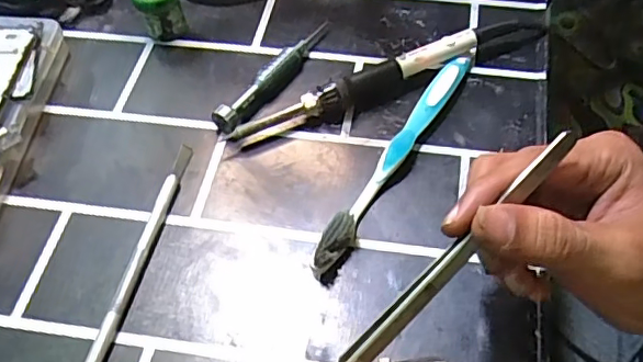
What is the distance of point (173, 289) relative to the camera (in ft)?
1.093

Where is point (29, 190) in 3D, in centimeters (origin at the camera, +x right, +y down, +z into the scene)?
(-17.4, 0.5, 37.5)

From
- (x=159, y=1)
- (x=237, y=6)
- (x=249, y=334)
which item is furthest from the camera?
(x=237, y=6)

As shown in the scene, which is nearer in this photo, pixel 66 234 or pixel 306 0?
pixel 66 234

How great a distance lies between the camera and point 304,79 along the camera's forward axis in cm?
41.4

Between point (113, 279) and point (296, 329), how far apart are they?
0.344ft

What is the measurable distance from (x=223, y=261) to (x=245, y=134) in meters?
0.082

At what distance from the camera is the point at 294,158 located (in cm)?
37.3

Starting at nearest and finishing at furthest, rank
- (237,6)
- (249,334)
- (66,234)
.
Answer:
1. (249,334)
2. (66,234)
3. (237,6)

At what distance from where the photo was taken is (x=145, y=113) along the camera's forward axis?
40.2 cm

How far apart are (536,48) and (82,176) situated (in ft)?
1.011

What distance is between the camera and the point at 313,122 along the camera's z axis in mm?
392

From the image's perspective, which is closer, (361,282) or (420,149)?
(361,282)

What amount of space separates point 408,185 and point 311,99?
81 millimetres

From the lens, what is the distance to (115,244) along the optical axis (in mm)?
351

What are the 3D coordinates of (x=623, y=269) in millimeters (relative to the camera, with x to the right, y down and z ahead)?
(113, 33, 224)

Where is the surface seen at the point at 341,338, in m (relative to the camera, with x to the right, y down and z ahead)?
(0.010, 0.079, 0.310)

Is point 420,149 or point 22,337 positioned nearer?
point 22,337

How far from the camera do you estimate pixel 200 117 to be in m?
0.396

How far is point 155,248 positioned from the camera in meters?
0.346

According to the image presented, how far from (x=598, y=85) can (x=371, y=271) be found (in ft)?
4.094

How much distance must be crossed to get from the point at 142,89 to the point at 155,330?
171mm

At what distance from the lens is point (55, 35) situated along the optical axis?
0.423 meters
